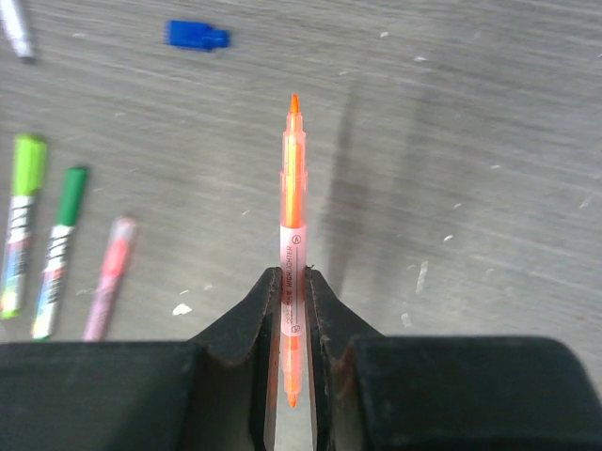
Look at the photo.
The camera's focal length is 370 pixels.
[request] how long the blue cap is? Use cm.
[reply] 3.7 centimeters
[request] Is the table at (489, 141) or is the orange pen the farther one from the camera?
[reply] The table
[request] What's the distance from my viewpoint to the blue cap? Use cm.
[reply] 19.5 centimeters
